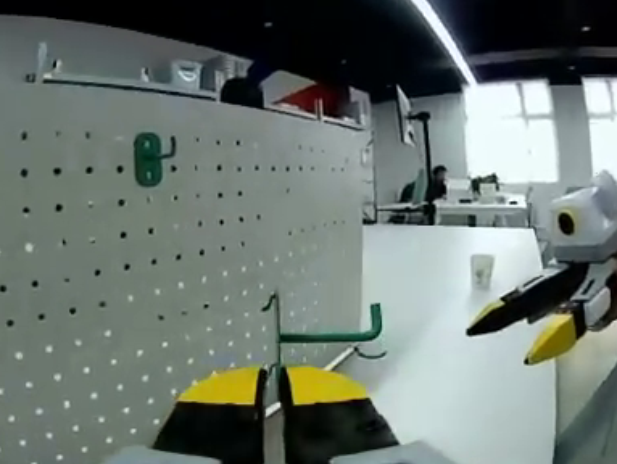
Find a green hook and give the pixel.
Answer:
(314,335)

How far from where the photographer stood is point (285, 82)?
4189mm

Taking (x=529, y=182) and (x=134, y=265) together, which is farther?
(x=529, y=182)

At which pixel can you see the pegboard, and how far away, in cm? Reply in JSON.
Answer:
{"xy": [70, 297], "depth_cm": 20.2}

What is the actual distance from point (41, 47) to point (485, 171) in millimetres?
5740

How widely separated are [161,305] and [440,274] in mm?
906

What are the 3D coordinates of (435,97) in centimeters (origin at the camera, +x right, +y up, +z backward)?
(220.8, 220.9, -516.8)

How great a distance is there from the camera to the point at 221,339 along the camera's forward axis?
0.328 metres

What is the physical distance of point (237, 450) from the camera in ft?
0.205

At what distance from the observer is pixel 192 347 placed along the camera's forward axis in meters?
0.298

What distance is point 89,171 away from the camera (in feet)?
0.690

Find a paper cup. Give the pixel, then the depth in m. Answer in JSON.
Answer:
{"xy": [484, 271], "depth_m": 0.819}

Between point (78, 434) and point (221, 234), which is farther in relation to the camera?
point (221, 234)

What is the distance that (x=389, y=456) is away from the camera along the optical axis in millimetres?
59

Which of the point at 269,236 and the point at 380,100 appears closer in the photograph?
the point at 269,236

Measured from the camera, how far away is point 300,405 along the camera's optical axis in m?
0.081

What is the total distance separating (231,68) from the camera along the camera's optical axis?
266.7cm

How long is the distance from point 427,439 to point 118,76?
10.292 feet

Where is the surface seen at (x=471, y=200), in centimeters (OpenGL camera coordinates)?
(194.5, 33.9, -372.1)

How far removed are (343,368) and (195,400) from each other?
474 mm
